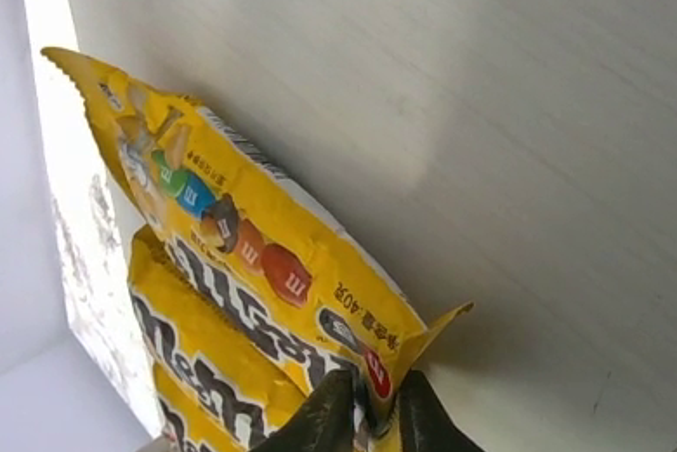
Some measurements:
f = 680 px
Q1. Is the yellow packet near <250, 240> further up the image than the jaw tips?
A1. Yes.

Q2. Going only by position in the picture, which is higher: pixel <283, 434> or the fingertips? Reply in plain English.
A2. The fingertips are higher in the picture.

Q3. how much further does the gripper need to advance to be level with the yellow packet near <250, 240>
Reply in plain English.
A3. Something like 2.2 cm.

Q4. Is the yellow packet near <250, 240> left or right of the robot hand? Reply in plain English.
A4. Left.

